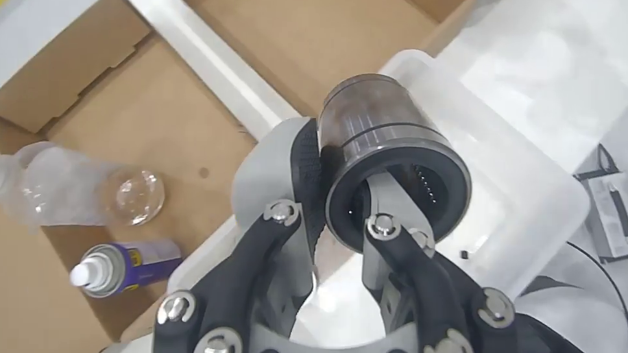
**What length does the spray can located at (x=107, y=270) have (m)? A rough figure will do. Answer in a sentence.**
At its longest, the spray can located at (x=107, y=270) measures roughly 0.10 m.

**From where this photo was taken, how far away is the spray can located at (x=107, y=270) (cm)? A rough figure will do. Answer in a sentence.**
Relative to the camera, the spray can located at (x=107, y=270) sits at a depth of 25 cm.

